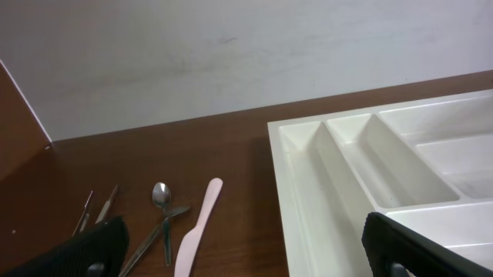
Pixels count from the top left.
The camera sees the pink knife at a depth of 30.1 cm.
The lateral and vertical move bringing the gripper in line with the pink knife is 7.0 cm to the left and 17.6 cm down.
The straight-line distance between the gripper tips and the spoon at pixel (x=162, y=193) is 30.4 cm.
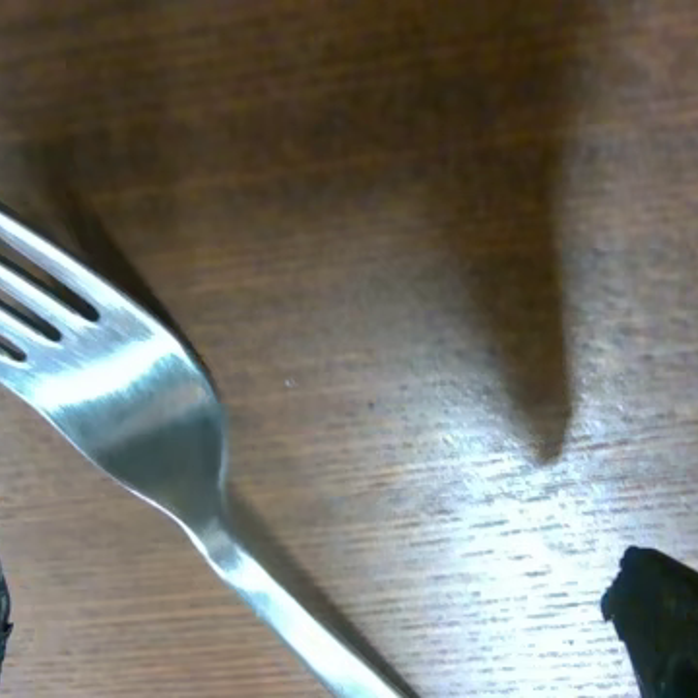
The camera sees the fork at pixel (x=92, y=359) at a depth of 9.5 cm.
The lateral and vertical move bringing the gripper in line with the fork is 3.3 cm to the left and 3.0 cm up.
